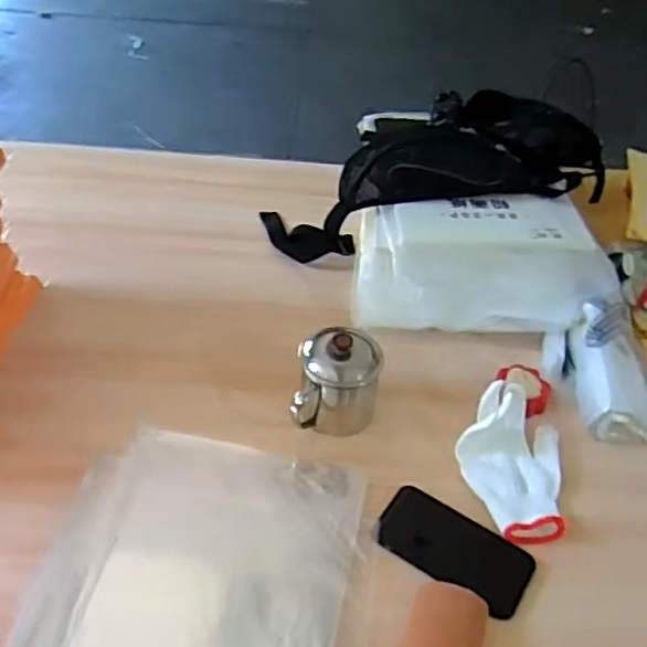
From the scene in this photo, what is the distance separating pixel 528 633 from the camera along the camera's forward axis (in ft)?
2.041

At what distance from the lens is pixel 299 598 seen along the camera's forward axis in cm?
61.3

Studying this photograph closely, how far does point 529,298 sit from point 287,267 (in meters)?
0.331

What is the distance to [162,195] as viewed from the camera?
1.103 m

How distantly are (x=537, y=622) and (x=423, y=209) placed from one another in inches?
20.96

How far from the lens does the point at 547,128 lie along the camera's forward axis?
1028 mm

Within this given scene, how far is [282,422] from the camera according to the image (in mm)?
770

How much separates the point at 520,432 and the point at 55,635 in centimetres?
51.3

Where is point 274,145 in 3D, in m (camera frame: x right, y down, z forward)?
(-0.208, -0.753, 2.851)

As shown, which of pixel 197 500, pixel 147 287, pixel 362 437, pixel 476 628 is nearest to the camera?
pixel 476 628

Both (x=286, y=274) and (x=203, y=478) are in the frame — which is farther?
(x=286, y=274)

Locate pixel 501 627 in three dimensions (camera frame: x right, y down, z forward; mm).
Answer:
(166, 283, 629)

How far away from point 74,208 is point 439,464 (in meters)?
0.675

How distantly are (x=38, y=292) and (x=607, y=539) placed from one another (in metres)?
0.740

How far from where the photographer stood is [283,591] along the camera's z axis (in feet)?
2.023

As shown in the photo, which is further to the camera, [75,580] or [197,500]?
[197,500]

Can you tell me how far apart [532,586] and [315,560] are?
209 millimetres

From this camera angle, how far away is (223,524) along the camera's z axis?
0.654 meters

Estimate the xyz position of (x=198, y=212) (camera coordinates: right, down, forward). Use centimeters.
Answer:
(-19.8, -17.6, 106.9)

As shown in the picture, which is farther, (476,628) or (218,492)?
(218,492)

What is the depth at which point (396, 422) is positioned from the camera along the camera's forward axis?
0.794 m

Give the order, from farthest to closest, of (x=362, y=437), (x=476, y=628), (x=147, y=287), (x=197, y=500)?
1. (x=147, y=287)
2. (x=362, y=437)
3. (x=197, y=500)
4. (x=476, y=628)

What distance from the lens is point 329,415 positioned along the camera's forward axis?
2.440 feet
